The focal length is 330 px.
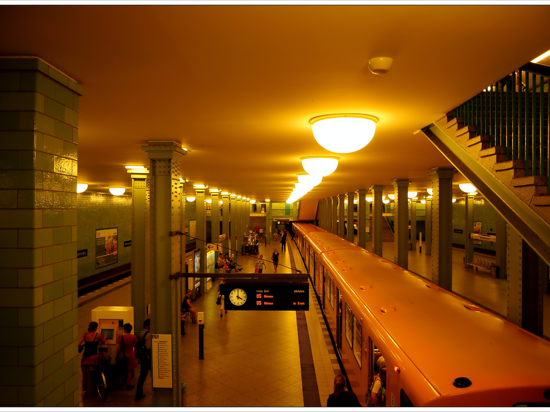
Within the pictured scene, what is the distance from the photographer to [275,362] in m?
7.93

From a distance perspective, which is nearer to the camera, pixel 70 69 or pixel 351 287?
pixel 70 69

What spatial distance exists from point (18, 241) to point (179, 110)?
1.99m

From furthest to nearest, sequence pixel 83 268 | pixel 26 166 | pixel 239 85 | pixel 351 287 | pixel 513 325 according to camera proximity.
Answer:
pixel 83 268, pixel 351 287, pixel 513 325, pixel 239 85, pixel 26 166

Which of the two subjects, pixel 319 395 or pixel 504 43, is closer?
pixel 504 43

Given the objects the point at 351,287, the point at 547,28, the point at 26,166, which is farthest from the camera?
the point at 351,287

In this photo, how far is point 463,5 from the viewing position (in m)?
1.69

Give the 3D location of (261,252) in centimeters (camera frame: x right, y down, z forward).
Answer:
(-112, 400, 2853)

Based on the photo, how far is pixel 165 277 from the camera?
542cm

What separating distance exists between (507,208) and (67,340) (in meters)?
3.78

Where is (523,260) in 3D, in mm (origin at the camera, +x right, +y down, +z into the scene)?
(3082, 681, 3988)

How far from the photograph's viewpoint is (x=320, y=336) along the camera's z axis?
9.44 metres

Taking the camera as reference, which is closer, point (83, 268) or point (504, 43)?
point (504, 43)

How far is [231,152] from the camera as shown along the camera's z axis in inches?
248

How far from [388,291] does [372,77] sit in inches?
147

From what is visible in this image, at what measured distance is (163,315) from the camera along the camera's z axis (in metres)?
5.45

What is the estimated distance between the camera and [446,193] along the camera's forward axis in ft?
25.0

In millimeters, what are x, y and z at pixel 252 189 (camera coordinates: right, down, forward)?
(-1208, -893, 17792)

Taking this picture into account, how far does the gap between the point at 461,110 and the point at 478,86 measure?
2.55 ft

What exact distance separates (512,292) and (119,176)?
1090 cm

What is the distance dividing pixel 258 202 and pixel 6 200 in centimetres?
4578

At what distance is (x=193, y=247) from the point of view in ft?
96.6

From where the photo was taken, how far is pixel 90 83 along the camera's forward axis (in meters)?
2.86
